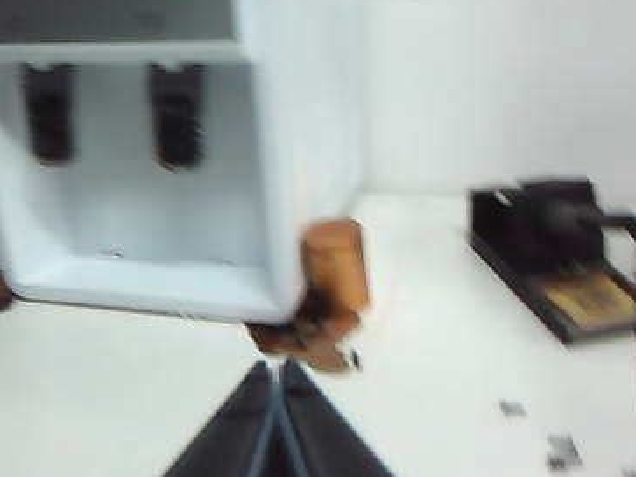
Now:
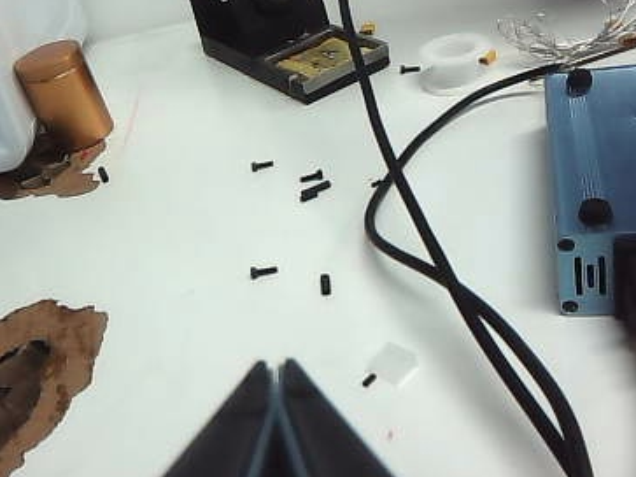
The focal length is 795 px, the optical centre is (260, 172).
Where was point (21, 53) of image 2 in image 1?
[311, 224]
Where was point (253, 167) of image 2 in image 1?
[501, 406]
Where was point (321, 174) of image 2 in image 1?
[571, 442]
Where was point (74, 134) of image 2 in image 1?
[334, 300]
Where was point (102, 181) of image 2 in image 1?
[353, 366]
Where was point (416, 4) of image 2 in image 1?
out of view
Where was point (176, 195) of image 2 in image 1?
[422, 411]
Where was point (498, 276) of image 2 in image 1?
out of view
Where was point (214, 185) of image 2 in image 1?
[461, 413]
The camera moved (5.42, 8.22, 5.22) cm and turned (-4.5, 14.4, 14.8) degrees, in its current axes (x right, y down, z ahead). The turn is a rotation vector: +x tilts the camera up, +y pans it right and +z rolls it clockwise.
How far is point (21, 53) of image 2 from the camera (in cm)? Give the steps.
Match in image 1: (311, 224)
Lens distortion: small
Corrected for the turn = (311, 224) rotated by (4.5, -14.4, -14.8) degrees = (115, 173)
Shift in y = 173 - 53 = 120 px
Pixels from centre = 173 - 172 = 1 px
Depth = (focal length * move down - pixels from centre * move ahead) / shift = (795 * 8.22 - 1 * 5.22) / 120 = (6534.9 - 5.22) / 120 = 6529.68 / 120 = 54.4 cm
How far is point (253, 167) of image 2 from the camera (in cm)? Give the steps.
Match in image 1: (501, 406)
Lens distortion: small
Corrected for the turn = (501, 406) rotated by (4.5, -14.4, -14.8) degrees = (334, 291)
Shift in y = 291 - 167 = 124 px
Pixels from centre = 291 - 172 = 119 px
Depth = (focal length * move down - pixels from centre * move ahead) / shift = (795 * 8.22 - 119 * 5.22) / 124 = (6534.9 - 621.18) / 124 = 5913.72 / 124 = 47.7 cm
